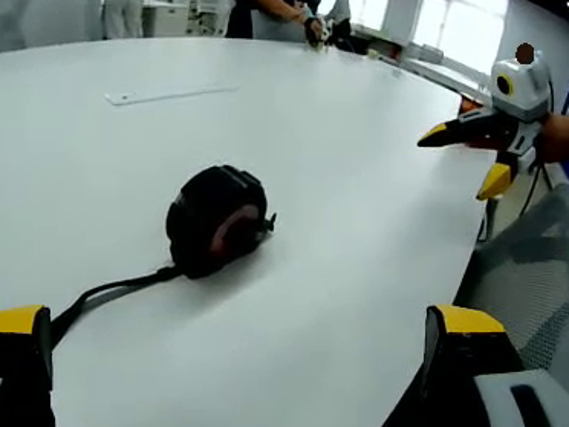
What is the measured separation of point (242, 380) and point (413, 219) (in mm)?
326

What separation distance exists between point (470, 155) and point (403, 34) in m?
5.24

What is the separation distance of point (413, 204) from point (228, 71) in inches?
25.55

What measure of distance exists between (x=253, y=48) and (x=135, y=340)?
1.28 metres

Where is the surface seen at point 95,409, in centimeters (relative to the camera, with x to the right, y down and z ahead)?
(-12.0, 14.0, 16.1)

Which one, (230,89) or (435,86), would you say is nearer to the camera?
(230,89)

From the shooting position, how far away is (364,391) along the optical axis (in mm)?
226

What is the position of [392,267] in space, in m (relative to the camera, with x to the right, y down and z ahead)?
(0.121, 0.062, 0.346)

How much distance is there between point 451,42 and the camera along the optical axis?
14.483 ft

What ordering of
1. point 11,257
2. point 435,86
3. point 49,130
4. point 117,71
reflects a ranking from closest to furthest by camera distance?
point 11,257 < point 49,130 < point 117,71 < point 435,86

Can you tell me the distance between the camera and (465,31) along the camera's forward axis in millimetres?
4183

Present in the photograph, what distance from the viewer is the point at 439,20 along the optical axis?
438.8 cm

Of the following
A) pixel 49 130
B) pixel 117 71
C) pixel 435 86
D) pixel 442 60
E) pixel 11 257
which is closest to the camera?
pixel 11 257

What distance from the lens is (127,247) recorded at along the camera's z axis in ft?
0.91

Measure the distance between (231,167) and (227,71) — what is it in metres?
0.69

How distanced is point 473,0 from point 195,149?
230.86 inches

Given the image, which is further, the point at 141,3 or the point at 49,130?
the point at 141,3

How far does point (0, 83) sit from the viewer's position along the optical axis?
47.6 centimetres

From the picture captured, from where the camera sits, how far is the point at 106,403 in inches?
6.61

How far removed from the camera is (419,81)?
1.65m

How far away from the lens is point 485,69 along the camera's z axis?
13.856 feet

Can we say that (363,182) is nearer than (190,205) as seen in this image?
No

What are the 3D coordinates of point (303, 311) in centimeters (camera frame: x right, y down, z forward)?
(1.8, 8.7, 27.8)
